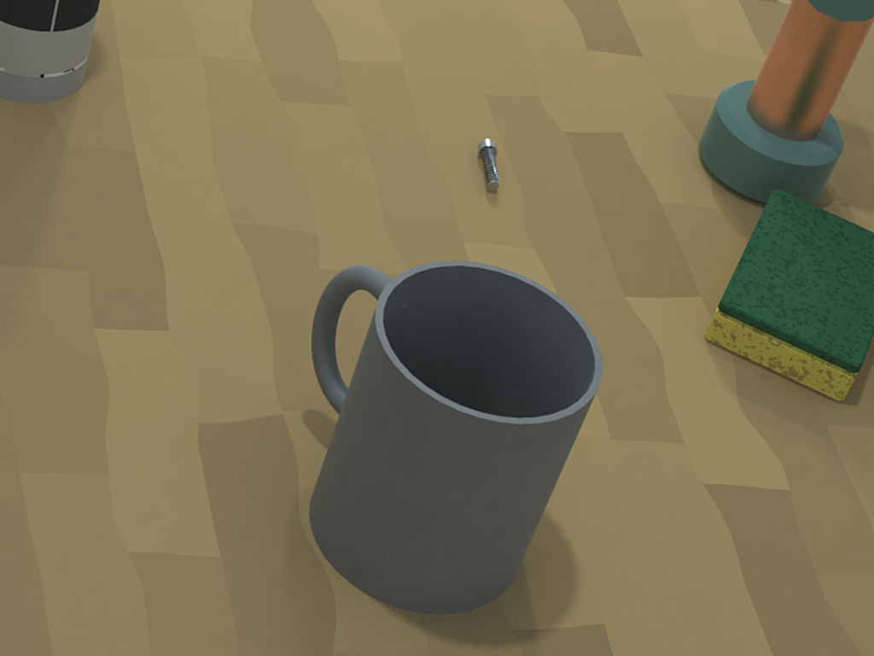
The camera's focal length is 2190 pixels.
(1) So is the bolt near [489, 162] further from the camera than 50 centimeters, would you say?
Solution: yes
(2) What distance separates the sponge near [801, 296] from the camera?
Solution: 104.0 centimeters
(3) What's the z-distance of the mug near [431, 460] from the camera?
Solution: 80.7 centimeters
(4) Which is closer: point [446, 246], point [591, 346]?
Solution: point [591, 346]
(5) Check the photo: how much farther is point [358, 294] than point [311, 582]?
Solution: 13.8 centimeters
(6) Which is at a greater distance from the camera, point [696, 64] or point [829, 311]?
Solution: point [696, 64]
(7) What depth does the camera see point [674, 138] at?
Solution: 115.8 centimeters
(8) Estimate how far the bolt near [489, 162] lies from point [696, 64] in the physical scene.
Solution: 19.2 centimeters
